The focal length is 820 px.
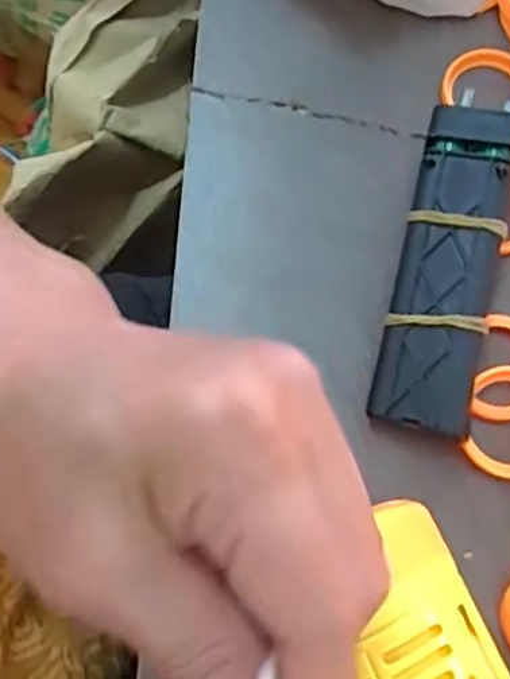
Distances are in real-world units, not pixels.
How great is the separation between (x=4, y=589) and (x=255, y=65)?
0.194 m

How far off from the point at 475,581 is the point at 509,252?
0.355 ft

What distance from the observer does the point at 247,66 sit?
0.977 ft

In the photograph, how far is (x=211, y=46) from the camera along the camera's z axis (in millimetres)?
301

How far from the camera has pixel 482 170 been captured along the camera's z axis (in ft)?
0.849

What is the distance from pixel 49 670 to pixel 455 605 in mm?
130

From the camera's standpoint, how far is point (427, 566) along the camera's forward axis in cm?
21.6

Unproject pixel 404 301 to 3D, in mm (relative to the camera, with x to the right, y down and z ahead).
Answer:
(48, -13, 261)

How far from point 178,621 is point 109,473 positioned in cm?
3.1

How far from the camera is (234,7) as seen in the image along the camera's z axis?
305 millimetres

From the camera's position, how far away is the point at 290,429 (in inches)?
5.92

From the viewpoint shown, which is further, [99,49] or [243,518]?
[99,49]

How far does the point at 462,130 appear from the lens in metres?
0.266

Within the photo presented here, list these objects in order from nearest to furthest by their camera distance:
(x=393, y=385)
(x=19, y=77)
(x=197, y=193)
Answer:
(x=393, y=385)
(x=197, y=193)
(x=19, y=77)

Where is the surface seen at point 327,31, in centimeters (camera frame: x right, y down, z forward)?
(2.8, -12.0, 30.4)

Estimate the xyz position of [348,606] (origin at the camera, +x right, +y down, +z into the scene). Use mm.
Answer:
(17, 47, 153)

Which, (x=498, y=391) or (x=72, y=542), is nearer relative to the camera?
(x=72, y=542)

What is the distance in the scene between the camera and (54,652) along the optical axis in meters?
0.274

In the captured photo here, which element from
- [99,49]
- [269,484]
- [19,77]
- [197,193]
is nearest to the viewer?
[269,484]

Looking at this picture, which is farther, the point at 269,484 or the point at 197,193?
the point at 197,193

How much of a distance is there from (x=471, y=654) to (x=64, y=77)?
0.382 metres

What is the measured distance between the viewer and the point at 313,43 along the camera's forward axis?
0.988 feet

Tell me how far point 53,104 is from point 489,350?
0.314 m
